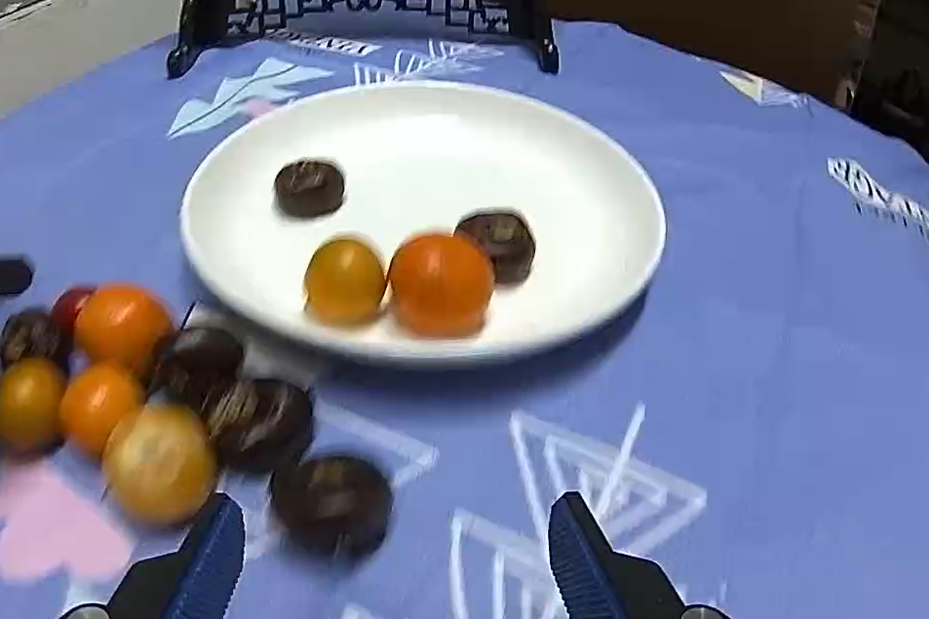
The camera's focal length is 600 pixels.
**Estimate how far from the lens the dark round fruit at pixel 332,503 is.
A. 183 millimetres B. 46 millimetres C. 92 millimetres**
A

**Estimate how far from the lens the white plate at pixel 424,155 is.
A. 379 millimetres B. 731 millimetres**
A

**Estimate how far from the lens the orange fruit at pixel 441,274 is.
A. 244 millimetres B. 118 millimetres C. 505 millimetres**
A

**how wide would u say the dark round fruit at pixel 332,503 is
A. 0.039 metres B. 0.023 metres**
A

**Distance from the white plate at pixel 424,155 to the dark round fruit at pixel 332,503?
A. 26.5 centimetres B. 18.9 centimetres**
A

